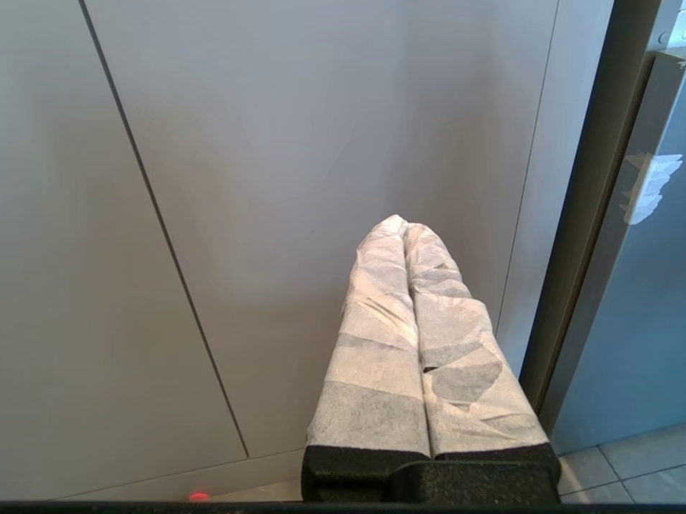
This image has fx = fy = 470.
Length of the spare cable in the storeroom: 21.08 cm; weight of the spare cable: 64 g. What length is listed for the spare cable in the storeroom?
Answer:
21.08 cm
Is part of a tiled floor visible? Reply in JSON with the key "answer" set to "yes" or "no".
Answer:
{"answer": "yes"}
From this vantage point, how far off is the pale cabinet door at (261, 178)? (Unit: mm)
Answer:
about 528 millimetres
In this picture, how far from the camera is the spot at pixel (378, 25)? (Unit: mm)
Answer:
about 451 millimetres
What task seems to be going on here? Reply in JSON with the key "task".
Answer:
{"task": "unclear; possibly moving up to or opening a door or panel"}
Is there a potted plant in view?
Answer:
No, there is no potted plant in view.
